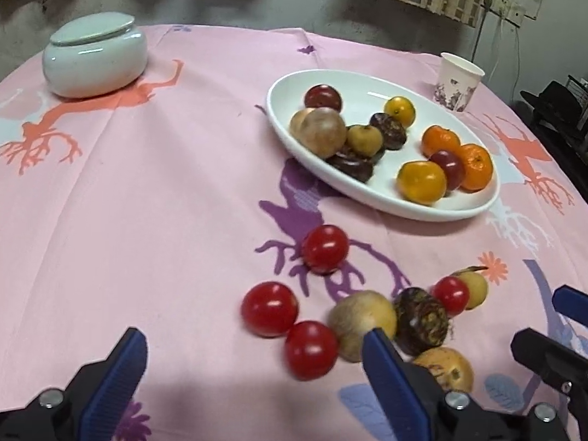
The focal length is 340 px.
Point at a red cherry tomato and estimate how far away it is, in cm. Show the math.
Position in the image: (269, 307)
Endpoints: (241, 309), (298, 309)
Size in the image = 298 - 241 = 57 px
Actual size: about 3.1 cm
Distance = focal length * actual size / size in the image = 340 * 3.1 / 57 = 18.5 cm
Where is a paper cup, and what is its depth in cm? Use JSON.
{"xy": [458, 75], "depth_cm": 36.7}
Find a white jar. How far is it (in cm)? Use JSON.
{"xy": [93, 55], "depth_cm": 30.4}
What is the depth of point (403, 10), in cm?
83.0
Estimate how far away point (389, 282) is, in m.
0.219
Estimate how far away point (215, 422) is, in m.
0.154
